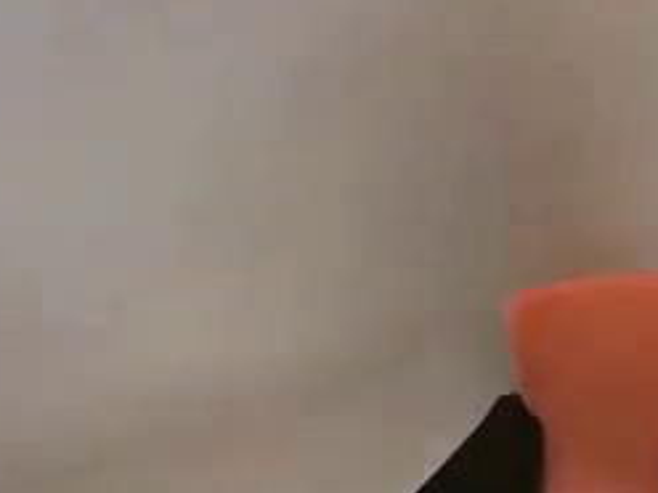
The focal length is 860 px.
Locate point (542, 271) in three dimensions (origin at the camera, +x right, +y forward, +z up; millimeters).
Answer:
(29, 113, -3)

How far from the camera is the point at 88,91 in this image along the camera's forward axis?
0.376 ft

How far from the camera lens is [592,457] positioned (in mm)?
101

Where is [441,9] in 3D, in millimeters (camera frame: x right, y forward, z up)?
(14, 103, 28)

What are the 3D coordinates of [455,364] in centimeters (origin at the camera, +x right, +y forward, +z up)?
(1.8, 12.0, -1.7)

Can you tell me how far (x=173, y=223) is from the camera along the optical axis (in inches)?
4.70

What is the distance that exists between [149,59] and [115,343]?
0.132 ft

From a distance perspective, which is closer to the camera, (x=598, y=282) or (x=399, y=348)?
(x=598, y=282)

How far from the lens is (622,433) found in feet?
0.32

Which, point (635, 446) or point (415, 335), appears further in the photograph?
point (415, 335)

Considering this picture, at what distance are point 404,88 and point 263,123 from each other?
0.02 m

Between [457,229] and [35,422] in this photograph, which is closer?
[457,229]

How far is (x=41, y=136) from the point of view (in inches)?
4.64

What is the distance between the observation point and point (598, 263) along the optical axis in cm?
11.1

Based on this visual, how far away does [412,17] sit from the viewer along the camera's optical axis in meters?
0.10

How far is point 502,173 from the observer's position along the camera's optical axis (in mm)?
109

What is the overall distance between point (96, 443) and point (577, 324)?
0.07 m

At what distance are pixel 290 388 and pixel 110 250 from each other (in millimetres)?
30

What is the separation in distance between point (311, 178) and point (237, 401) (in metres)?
0.04

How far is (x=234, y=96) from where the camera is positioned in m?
0.11
